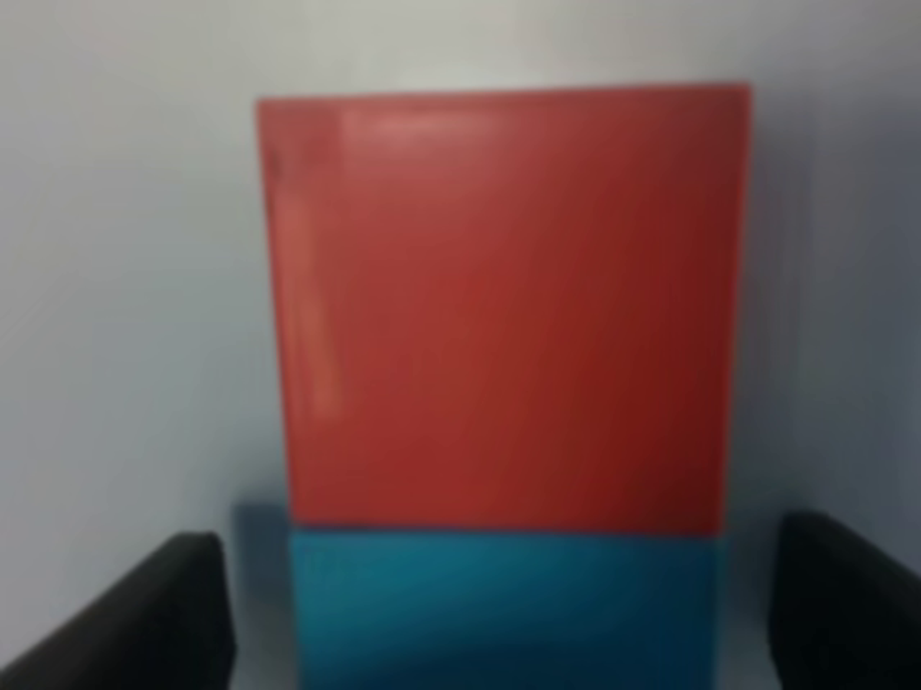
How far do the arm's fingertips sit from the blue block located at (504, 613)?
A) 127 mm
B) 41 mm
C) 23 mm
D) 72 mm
C
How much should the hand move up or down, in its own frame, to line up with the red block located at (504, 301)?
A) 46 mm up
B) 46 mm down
A
